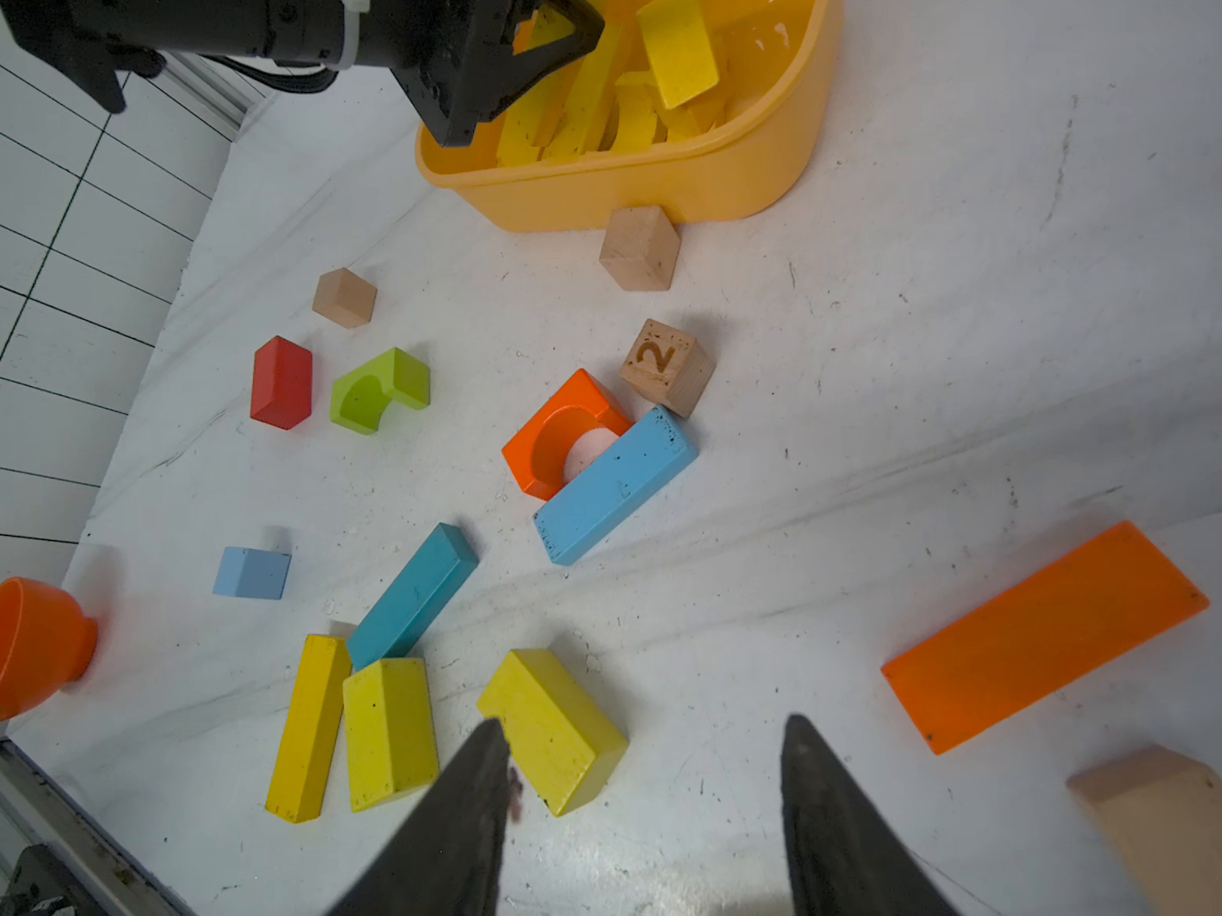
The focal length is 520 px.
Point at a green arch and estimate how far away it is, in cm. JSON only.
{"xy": [381, 387], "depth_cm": 33.4}
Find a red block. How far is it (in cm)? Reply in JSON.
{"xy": [282, 383], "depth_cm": 40.3}
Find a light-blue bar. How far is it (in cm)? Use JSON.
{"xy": [616, 486], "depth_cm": 25.2}
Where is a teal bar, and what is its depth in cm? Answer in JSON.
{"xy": [410, 597], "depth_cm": 29.3}
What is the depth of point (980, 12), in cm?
25.0
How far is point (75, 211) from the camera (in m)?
0.569
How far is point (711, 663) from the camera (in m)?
0.224
